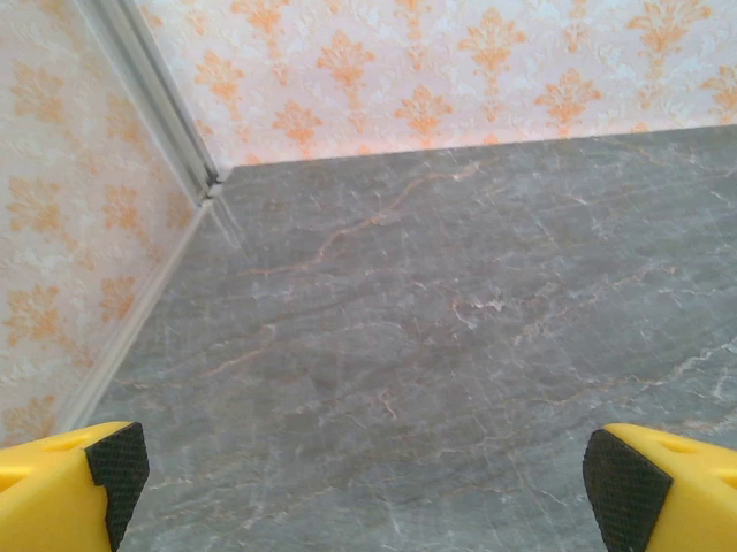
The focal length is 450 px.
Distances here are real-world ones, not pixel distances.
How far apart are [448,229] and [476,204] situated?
0.134ft

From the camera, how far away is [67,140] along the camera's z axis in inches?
16.01

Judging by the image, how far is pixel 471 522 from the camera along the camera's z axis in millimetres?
241

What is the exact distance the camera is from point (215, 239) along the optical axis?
1.491ft

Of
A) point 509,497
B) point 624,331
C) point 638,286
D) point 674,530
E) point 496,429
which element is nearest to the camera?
point 674,530

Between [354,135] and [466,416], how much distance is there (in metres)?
0.344

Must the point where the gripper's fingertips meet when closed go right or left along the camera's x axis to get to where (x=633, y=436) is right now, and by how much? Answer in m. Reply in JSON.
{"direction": "right", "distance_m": 0.048}

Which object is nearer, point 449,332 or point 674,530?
point 674,530

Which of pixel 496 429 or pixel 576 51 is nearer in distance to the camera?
pixel 496 429

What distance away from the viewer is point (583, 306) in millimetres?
318

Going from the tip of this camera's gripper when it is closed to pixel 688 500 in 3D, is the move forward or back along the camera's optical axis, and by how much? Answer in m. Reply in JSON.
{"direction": "back", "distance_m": 0.028}

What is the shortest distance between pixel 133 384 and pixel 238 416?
101 mm

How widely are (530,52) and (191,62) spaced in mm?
345

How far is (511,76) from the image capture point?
43.2 cm

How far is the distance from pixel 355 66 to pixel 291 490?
387 mm

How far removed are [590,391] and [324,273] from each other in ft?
0.724

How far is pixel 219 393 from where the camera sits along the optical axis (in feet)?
1.078

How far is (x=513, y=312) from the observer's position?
1.071 feet

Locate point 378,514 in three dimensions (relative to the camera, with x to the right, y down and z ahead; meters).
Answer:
(0.009, 0.133, 0.253)

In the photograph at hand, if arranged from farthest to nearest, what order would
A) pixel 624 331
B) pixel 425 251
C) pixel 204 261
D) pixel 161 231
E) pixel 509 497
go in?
pixel 161 231 > pixel 204 261 > pixel 425 251 > pixel 624 331 > pixel 509 497

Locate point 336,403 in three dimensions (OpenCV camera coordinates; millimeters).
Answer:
(-18, 85, 305)

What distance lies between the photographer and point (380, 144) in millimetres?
509

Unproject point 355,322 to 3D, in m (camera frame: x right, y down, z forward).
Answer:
(-0.006, 0.035, 0.349)

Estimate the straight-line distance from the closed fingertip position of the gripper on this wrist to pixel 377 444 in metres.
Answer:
0.199

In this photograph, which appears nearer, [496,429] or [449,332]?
[496,429]

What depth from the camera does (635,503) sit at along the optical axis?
0.255 ft

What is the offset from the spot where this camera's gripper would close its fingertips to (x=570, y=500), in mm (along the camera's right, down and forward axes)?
(109, 84, 145)
